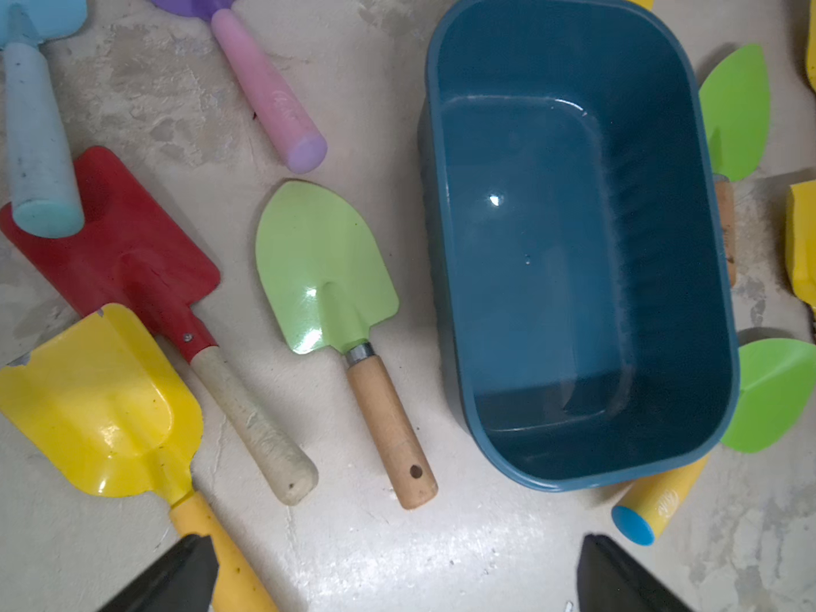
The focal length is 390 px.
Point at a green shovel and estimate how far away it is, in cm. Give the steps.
Pixel: (319, 260)
Endpoints: (285, 182), (418, 506)
Apparent size = √((418 − 285)² + (506 − 182)²) = 350 px
True size ≈ 18.9 cm
Depth = focal length × true size ÷ apparent size = 390 × 18.9 ÷ 350 = 21.1 cm
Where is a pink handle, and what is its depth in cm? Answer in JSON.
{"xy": [288, 125], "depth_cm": 20.4}
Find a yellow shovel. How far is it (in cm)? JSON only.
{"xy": [96, 398], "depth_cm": 19.1}
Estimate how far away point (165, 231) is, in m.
0.211
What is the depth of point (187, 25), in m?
0.230
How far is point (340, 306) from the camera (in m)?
0.231
